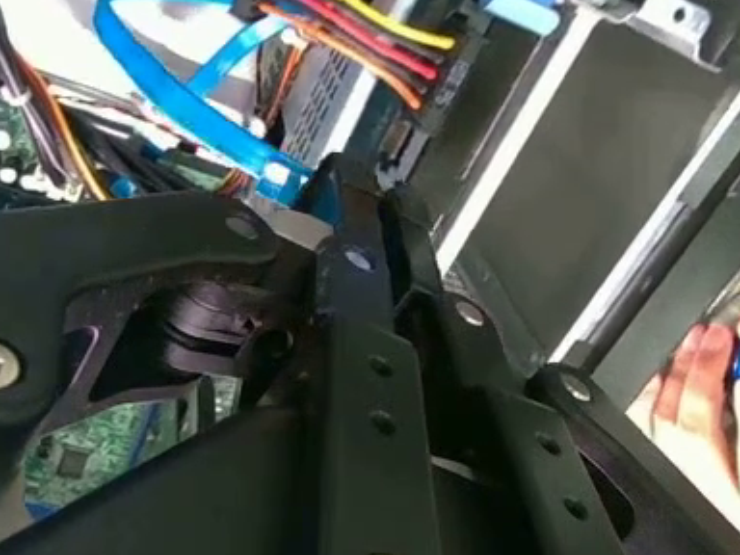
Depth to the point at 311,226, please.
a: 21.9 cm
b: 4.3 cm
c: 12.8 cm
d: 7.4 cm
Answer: c
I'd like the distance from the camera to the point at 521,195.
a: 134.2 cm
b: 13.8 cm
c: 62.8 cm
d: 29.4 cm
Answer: d
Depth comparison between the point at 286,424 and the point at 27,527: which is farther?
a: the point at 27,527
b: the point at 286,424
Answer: b
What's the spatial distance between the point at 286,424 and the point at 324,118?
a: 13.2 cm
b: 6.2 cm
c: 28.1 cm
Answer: a
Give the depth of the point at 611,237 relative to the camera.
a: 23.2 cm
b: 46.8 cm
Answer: a
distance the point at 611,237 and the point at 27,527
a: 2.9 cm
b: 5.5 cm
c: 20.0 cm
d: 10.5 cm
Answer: c
